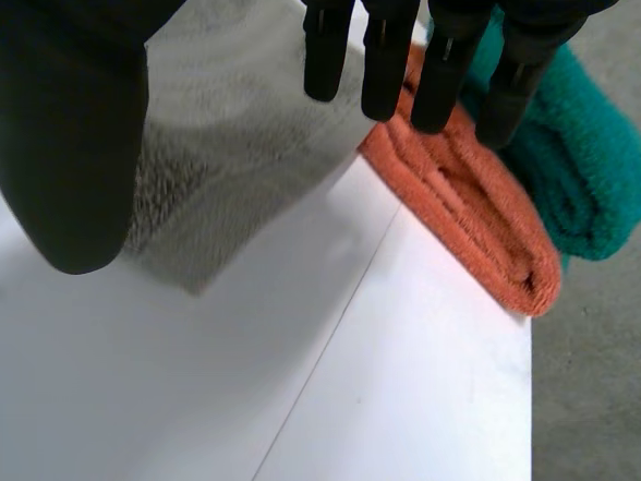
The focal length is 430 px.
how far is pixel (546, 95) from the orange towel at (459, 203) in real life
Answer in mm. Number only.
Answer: 80
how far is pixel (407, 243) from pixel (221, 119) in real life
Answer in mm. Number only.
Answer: 125
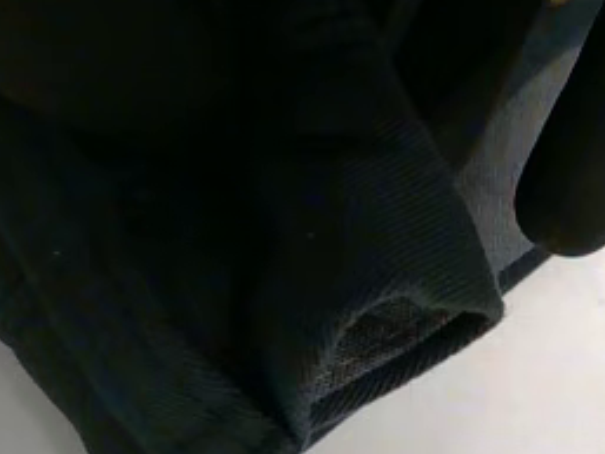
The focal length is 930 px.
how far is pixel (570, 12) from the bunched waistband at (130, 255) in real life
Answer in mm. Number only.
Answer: 138
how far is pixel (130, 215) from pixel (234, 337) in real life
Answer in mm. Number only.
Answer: 17
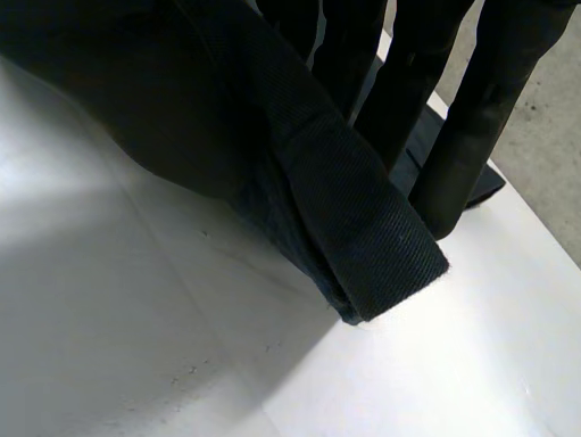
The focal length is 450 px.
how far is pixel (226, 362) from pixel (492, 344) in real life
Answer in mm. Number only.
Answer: 199
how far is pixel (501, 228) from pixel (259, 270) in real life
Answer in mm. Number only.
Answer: 334
